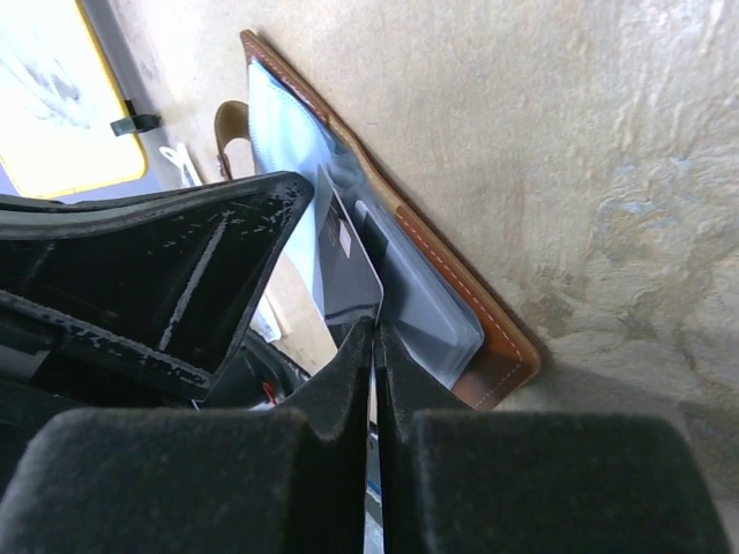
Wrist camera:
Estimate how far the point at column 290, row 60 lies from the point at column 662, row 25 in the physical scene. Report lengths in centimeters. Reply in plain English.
12.7 cm or so.

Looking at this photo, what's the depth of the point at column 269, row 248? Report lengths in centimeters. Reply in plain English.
I'd estimate 16.7 cm.

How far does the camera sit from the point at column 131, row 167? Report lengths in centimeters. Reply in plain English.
43.6 cm or so.

